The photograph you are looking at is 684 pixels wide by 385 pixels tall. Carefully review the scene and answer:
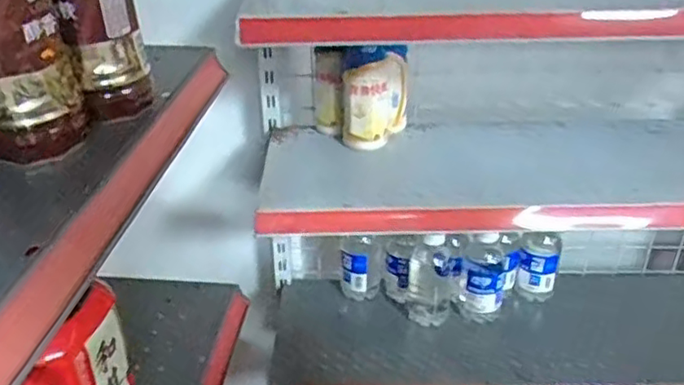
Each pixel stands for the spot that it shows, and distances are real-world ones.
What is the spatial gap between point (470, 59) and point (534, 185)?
0.252 meters

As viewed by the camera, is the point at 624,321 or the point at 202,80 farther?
the point at 624,321

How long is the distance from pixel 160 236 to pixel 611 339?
866 millimetres

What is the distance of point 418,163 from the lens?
1.063 m

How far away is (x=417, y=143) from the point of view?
101.6 centimetres

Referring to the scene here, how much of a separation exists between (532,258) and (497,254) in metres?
0.060

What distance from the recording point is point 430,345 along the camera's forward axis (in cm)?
110.7

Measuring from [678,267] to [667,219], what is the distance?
484 millimetres

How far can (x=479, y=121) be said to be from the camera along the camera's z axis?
3.245ft

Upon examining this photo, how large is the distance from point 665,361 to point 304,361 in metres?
0.651

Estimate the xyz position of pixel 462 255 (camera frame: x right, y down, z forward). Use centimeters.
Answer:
(19.9, 10.4, 107.2)

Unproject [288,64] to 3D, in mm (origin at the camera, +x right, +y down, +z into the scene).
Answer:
(-84, -201, 1020)

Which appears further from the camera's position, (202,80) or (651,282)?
(651,282)

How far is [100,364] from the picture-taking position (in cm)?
48.2

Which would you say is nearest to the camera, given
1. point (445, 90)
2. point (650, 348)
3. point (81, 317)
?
point (81, 317)

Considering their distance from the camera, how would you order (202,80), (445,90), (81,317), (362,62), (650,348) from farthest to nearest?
(650,348), (445,90), (362,62), (202,80), (81,317)

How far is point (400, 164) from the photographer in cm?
106.2

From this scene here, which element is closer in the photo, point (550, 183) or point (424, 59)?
point (424, 59)

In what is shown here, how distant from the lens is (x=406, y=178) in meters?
1.098

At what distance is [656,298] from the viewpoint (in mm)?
1201

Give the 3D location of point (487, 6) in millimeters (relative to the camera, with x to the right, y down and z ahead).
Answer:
(239, -304, 1071)

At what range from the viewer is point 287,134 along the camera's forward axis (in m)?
1.036

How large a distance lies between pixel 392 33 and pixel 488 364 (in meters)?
0.639
